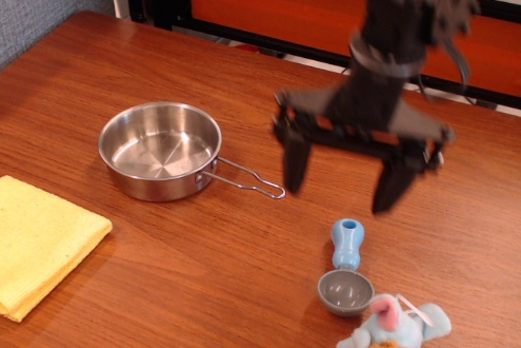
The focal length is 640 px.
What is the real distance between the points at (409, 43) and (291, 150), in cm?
9.6
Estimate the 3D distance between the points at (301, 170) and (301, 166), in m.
0.004
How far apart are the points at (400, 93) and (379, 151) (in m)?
0.047
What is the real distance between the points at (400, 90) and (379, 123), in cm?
2.5
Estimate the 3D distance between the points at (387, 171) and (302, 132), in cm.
6.3
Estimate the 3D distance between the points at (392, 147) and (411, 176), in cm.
2.1
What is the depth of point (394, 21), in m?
0.306
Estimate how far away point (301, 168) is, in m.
0.387
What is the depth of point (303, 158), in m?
0.380
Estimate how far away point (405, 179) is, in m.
0.373
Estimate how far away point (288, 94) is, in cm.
36.7
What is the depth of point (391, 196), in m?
0.387
